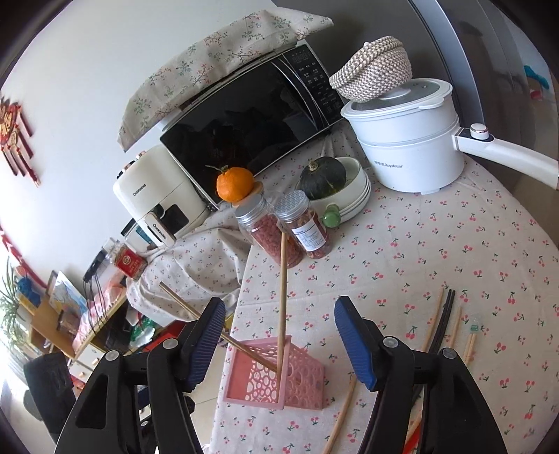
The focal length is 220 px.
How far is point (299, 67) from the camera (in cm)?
39.8
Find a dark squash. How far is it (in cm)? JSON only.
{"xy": [325, 177], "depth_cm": 38.4}
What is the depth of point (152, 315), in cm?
66.9
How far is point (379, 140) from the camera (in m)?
0.30
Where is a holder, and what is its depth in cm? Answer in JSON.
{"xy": [304, 378], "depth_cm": 20.2}
